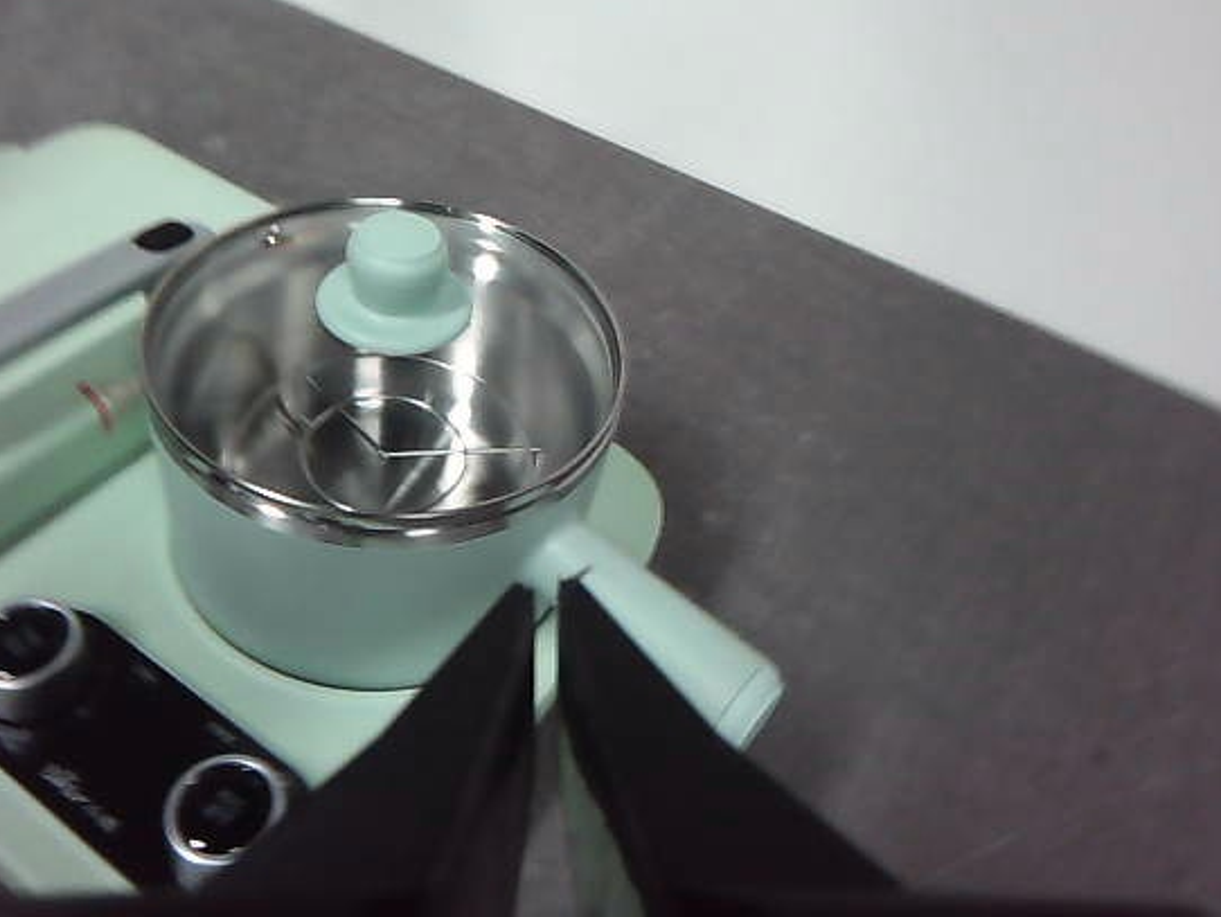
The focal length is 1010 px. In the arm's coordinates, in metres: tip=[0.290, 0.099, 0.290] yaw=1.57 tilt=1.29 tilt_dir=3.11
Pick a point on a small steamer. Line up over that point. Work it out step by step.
Small steamer: at (330, 589)
Going straight down, the gripper lands: below the image
Error right in the image: about -0.047 m
Error up in the image: about 0.119 m
Image right, in the arm's axes = (cos(yaw), sin(yaw)) = (cos(1.57), sin(1.57)) = (0.001, 1.000)
Image up, in the arm's axes = (-sin(yaw), cos(yaw)) = (-1.000, 0.001)
Move = error right * image right + error up * image up = -0.047 * (0.001, 1.000) + 0.119 * (-1.000, 0.001) = (-0.119, -0.047) m
Goal = tip + move = (0.290, 0.099) + (-0.119, -0.047) = (0.171, 0.052) m
Distance to move = sqrt((-0.119)^2 + (-0.047)^2) = 0.128 m
Lined up before the move (within 0.02 m)? 0.128 >= 0.02, so no
